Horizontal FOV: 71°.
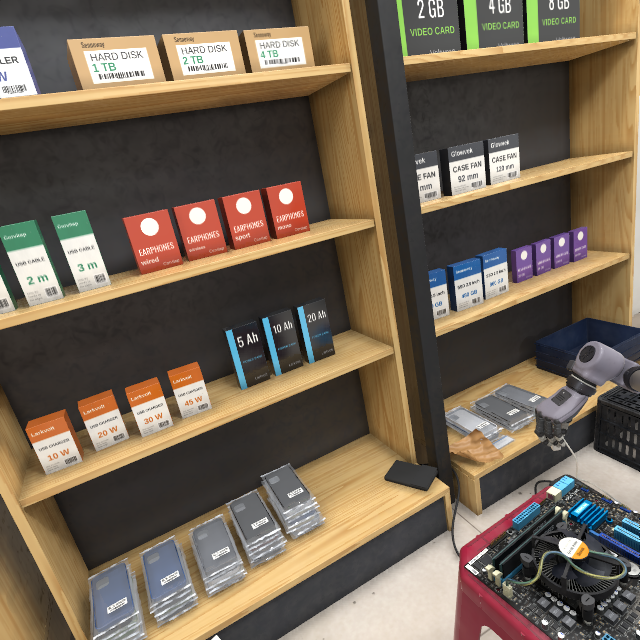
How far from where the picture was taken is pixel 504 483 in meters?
1.289

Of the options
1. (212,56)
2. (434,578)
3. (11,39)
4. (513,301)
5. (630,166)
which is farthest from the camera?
(630,166)

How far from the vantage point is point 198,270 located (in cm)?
90.9

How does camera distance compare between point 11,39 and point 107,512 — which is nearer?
point 11,39

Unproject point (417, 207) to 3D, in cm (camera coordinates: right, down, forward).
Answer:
(22.9, -26.4, 104.3)

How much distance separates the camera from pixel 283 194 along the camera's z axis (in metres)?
1.049

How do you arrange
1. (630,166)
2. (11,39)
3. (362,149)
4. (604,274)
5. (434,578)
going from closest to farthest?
(11,39)
(362,149)
(434,578)
(630,166)
(604,274)

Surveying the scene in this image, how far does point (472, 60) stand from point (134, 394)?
115.7cm

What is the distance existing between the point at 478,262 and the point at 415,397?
0.447 meters

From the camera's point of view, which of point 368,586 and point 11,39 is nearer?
point 11,39

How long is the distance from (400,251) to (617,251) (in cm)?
99.2

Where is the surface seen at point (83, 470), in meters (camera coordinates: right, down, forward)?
(-0.480, 0.305, 0.900)

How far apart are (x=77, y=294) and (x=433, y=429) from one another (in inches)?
36.52

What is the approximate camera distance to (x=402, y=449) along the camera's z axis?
4.321 ft

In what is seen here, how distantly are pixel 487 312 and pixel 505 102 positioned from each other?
0.710m

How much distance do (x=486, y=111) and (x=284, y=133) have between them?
27.65 inches

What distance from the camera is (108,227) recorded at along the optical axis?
101.3 cm

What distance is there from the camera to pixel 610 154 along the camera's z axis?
1467mm

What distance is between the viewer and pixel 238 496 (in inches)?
51.50

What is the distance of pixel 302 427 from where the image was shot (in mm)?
1362

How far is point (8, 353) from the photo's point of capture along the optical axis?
0.974m

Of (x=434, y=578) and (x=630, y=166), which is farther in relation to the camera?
(x=630, y=166)

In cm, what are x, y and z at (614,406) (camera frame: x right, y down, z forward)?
(87.0, 25.5, 131.1)
